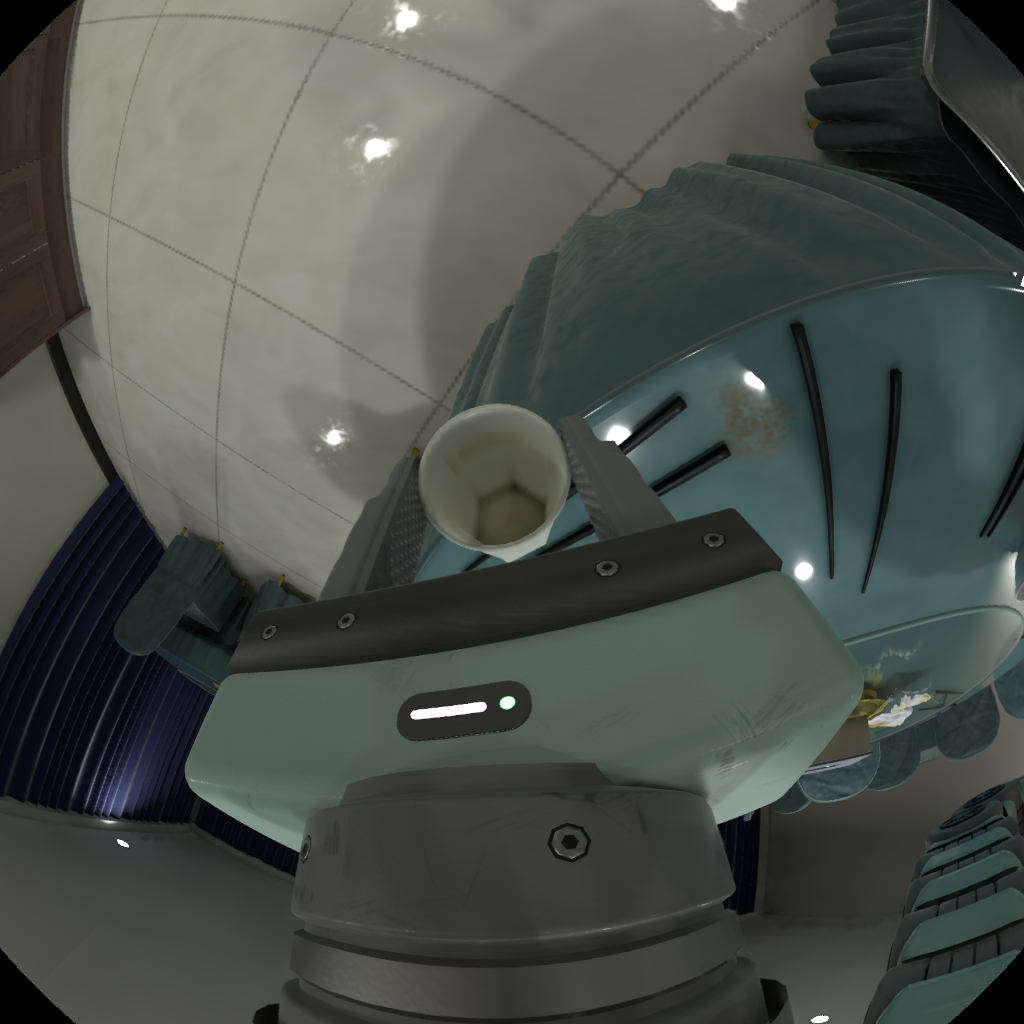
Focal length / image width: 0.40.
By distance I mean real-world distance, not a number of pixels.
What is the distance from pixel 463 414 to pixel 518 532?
0.079 metres

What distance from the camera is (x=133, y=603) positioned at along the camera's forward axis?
5.415 ft

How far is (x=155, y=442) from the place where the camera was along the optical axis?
154.7cm

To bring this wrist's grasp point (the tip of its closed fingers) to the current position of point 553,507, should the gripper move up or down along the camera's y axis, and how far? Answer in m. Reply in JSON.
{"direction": "down", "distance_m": 0.022}

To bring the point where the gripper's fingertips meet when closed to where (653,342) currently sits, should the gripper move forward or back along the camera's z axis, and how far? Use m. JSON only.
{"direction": "forward", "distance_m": 0.054}

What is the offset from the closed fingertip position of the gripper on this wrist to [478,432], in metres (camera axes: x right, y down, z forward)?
(-0.007, -0.014, 0.007)

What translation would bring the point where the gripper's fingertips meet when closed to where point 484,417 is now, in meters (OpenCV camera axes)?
(-0.004, -0.020, -0.001)

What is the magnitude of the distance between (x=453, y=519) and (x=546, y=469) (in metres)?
0.052

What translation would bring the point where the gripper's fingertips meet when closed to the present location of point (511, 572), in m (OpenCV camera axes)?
(0.009, 0.035, -0.109)

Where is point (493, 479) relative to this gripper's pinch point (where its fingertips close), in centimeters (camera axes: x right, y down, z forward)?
(-0.2, 0.6, 4.1)

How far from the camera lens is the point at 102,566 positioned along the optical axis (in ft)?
5.794

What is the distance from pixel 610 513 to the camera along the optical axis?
103 mm

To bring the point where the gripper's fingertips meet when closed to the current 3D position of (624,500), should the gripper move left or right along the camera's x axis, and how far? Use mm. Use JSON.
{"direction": "right", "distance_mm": 39}

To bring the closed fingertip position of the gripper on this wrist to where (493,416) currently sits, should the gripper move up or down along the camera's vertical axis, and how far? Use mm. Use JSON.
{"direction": "up", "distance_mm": 20}

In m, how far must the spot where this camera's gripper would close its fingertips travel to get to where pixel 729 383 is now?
0.151

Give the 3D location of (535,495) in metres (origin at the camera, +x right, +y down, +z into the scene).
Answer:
(0.013, -0.009, 0.231)

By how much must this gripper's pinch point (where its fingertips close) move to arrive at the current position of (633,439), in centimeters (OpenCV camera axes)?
(8.6, -2.2, 6.2)

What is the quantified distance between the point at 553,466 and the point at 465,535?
0.055 meters

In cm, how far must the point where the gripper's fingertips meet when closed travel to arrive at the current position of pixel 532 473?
3.6

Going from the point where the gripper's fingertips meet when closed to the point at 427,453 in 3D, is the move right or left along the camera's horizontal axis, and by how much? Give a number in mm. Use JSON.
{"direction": "left", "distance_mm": 28}
